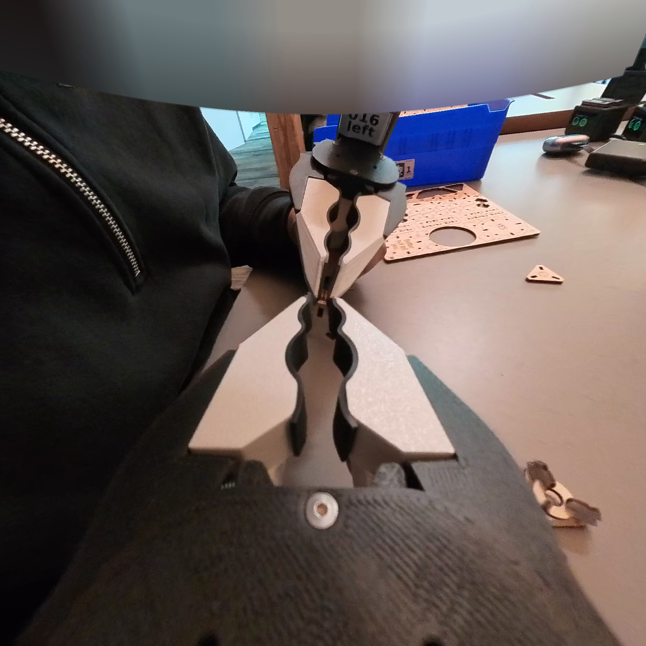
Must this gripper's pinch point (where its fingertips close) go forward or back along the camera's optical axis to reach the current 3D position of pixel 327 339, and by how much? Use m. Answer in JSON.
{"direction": "forward", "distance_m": 0.091}

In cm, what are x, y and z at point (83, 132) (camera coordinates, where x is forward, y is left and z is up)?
(16.1, 14.2, 11.3)

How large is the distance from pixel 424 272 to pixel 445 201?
7.29 inches

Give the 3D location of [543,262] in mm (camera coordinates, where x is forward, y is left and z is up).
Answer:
(280, -227, 62)

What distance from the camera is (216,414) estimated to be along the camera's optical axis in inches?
2.83

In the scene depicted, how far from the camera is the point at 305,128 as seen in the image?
2.03m

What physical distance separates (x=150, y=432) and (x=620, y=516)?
21.2cm

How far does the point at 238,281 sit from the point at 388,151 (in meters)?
0.32

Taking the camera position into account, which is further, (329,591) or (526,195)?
(526,195)

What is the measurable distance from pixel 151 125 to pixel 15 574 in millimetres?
281

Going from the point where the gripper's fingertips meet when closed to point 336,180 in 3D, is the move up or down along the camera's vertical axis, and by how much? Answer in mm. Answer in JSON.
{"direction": "up", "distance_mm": 96}

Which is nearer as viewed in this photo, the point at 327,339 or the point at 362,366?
the point at 362,366

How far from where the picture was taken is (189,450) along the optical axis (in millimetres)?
64

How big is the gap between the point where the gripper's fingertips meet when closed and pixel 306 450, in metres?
0.10

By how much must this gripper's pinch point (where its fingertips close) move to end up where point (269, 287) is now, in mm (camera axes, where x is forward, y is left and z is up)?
(161, 62, 27)

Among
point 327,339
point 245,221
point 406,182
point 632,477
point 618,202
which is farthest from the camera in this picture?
point 406,182

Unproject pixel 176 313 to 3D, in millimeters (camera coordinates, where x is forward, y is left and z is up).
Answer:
(225, 122, 8)

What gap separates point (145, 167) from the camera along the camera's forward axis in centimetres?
20.8

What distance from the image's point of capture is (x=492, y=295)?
0.839 feet

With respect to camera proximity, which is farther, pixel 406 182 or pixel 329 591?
pixel 406 182

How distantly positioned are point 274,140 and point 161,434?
2049mm

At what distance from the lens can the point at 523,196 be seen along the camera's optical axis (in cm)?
38.9

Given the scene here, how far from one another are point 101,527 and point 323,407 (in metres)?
0.15

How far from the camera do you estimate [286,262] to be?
337 mm

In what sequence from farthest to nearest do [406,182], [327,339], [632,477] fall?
[406,182] → [327,339] → [632,477]

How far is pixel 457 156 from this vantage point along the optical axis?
42.6cm

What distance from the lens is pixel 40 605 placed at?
0.13 metres
